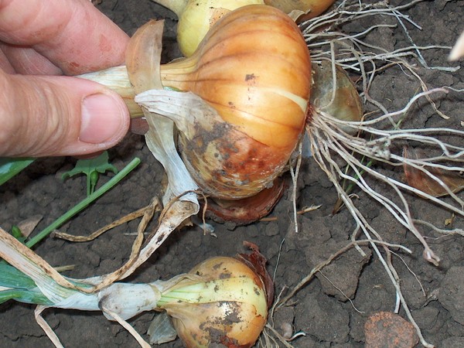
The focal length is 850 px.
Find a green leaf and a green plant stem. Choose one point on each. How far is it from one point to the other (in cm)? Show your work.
Green leaf: at (91, 170), depth ≈ 39.2 cm
Green plant stem: at (83, 203), depth ≈ 38.1 cm
Gap in the image plane ≈ 1.5 cm
Depth gap = 39.2 - 38.1 = 1.1 cm
Total distance = sqrt(gap in the image plane^2 + depth gap^2) = sqrt(1.5^2 + 1.1^2) = 1.9 cm
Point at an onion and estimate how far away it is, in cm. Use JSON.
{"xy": [235, 100], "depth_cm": 30.6}
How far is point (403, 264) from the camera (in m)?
0.36
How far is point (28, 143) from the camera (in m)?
0.32
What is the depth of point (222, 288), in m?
0.35
